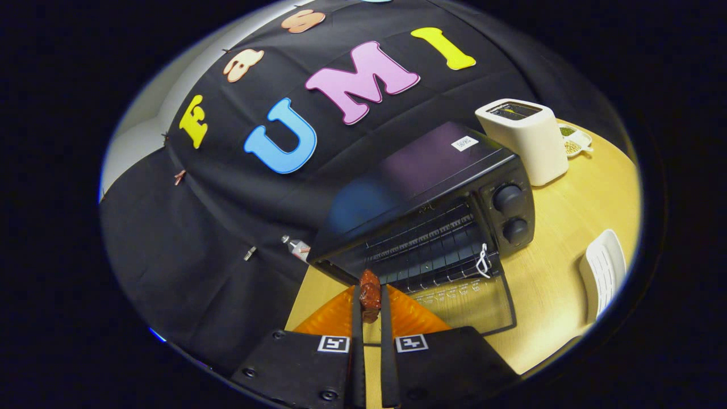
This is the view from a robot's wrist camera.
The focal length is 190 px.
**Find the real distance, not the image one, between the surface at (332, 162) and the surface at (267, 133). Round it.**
About 33 cm.

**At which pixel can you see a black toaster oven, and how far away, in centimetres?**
(431, 170), 22 cm

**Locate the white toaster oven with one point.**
I can't answer that: there isn't a white toaster oven in the photo.

